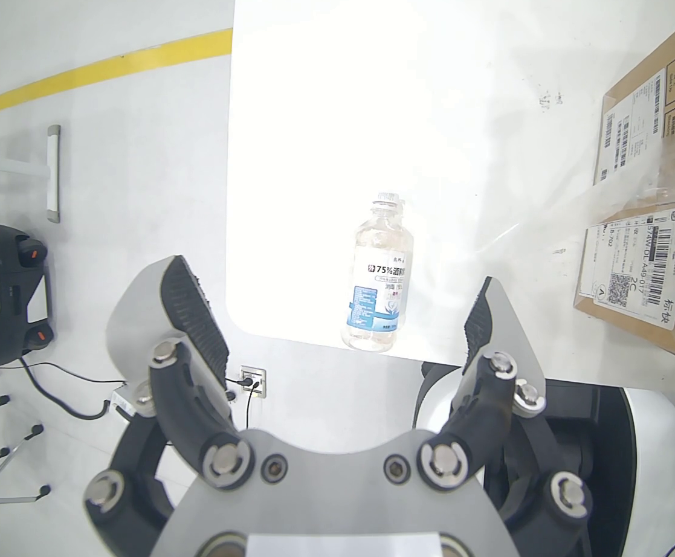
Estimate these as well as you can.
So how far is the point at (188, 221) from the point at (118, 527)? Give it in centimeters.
125.4
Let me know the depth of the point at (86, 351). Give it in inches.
54.9
